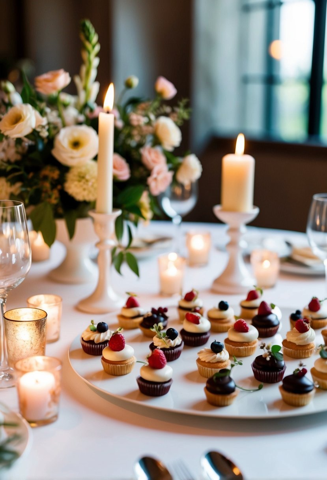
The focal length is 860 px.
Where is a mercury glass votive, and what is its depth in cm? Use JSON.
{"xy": [39, 389], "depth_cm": 92.9}
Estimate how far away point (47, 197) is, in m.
1.280
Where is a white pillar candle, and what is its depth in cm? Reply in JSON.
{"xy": [106, 155], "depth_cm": 121.0}
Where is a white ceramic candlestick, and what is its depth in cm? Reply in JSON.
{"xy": [104, 263], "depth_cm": 126.0}
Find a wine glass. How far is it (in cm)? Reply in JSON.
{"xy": [178, 203], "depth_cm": 151.6}
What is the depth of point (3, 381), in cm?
102.4
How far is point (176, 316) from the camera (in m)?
1.202
